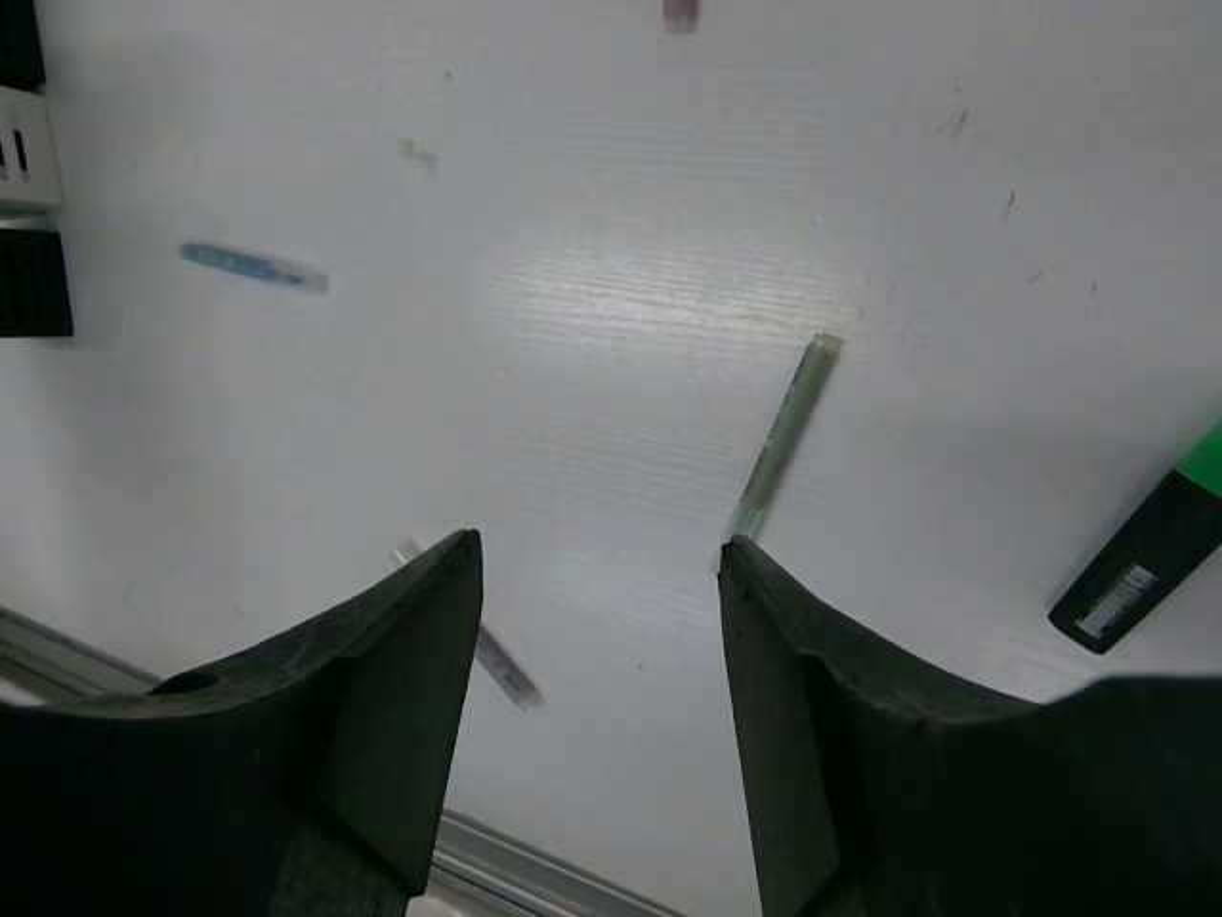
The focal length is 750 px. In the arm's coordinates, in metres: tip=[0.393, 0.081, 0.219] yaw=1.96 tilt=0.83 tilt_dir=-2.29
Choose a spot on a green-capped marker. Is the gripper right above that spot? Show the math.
Green-capped marker: pixel (1173, 530)
Spot straight below the gripper: (817, 437)
Error right in the image ≈ 0.130 m
Error up in the image ≈ -0.024 m
Image right, in the arm's axes = (cos(yaw), sin(yaw)) = (cos(1.96), sin(1.96)) = (-0.379, 0.925)
Image up, in the arm's axes = (-sin(yaw), cos(yaw)) = (-0.925, -0.379)
Move = error right * image right + error up * image up = 0.130 * (-0.379, 0.925) + (-0.024) * (-0.925, -0.379) = (-0.027, 0.129) m
Target = tip + move = (0.393, 0.081) + (-0.027, 0.129) = (0.366, 0.210) m
Length of the move = sqrt((-0.027)^2 + 0.129^2) = 0.132 m
Lined up (within 0.02 m)? 0.132 >= 0.02, so no
